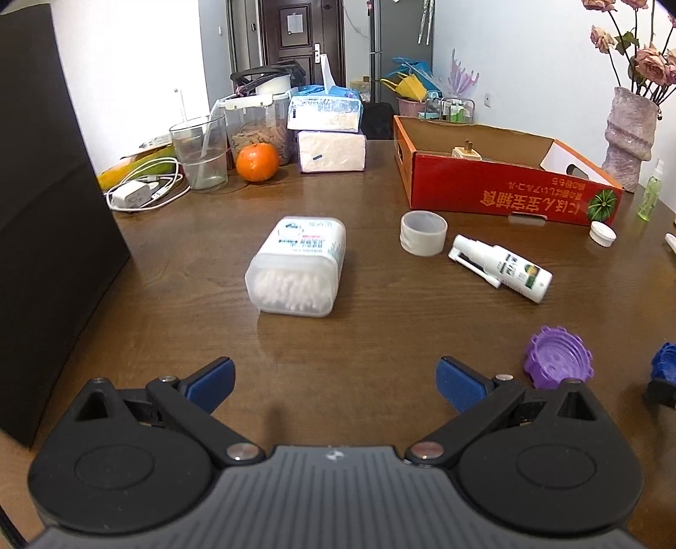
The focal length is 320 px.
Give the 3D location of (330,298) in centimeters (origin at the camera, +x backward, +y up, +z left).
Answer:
(-22.7, -1.2, 0.5)

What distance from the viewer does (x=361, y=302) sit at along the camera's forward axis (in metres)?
0.25

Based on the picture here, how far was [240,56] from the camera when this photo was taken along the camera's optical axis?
9.650 feet

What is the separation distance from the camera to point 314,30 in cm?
334.4

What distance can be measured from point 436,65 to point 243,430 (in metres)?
3.04

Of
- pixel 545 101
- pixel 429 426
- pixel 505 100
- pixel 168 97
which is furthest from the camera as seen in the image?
pixel 168 97

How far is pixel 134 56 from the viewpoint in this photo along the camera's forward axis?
1722mm

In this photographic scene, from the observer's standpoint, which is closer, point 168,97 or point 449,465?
point 449,465

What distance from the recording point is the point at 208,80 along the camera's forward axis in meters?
2.07

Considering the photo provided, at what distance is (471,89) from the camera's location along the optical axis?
1.71 meters

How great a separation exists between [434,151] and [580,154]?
27.1cm

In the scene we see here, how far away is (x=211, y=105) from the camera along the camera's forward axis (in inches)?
87.92

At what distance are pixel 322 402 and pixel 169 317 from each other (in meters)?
0.15

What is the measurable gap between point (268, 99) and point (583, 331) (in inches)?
18.92

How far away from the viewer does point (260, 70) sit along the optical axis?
40.6 centimetres

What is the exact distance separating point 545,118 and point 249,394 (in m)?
1.54

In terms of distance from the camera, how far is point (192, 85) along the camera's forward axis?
2005mm

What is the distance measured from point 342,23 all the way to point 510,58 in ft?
10.67

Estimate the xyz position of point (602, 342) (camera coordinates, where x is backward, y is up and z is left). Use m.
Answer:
(-0.195, -0.052, -0.227)

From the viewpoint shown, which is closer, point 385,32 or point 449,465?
point 449,465

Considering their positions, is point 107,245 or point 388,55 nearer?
point 107,245

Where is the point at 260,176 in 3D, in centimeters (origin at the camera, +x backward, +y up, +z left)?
(-42.2, 14.9, 10.8)

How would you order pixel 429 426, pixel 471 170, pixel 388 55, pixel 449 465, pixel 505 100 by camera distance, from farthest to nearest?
1. pixel 388 55
2. pixel 505 100
3. pixel 471 170
4. pixel 429 426
5. pixel 449 465
